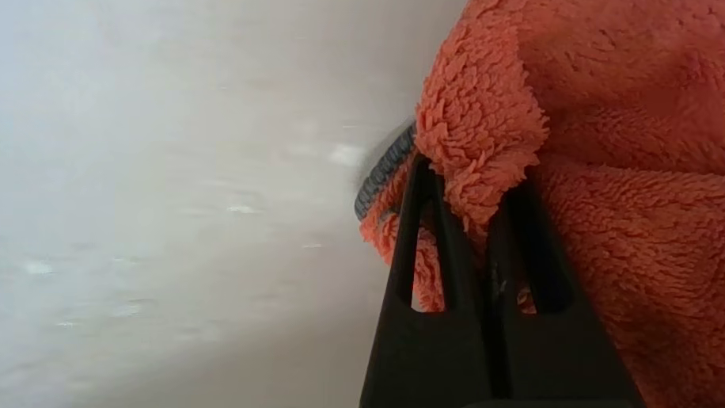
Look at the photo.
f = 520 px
1. What distance is there between the towel at (704, 125) and point (13, 70), in cm? Tell me briefly.
My estimate is 18.3 centimeters.
2. Camera distance of the towel at (704, 125), in cm? Tell me briefly.
Roughly 11.8 centimeters.
3. What's the front-to-back distance from point (39, 109) to point (55, 390), relative to the camera, in cm? Tell me briefly.
by 4.3 centimeters
4. How much distance separates the camera from the basin at (110, 165), in cm? Tell me briefly.
15.7 centimeters or so.
5. Is point (664, 113) at less than 6.5 centimeters from the camera? Return a boolean.
False
